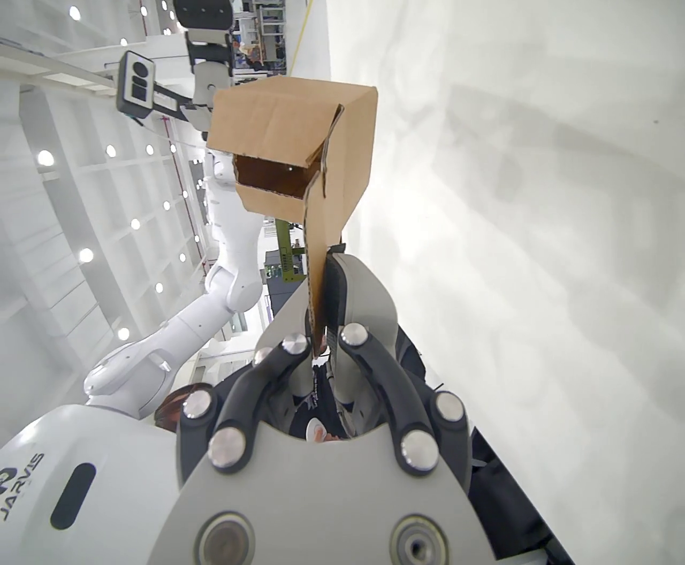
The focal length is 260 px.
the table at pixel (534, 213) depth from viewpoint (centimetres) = 16.1
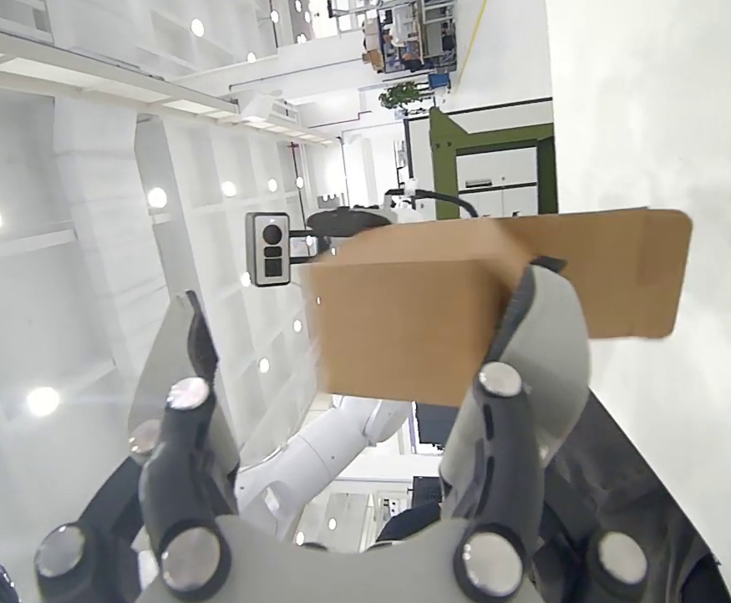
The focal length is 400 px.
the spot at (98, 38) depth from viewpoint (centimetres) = 373.2
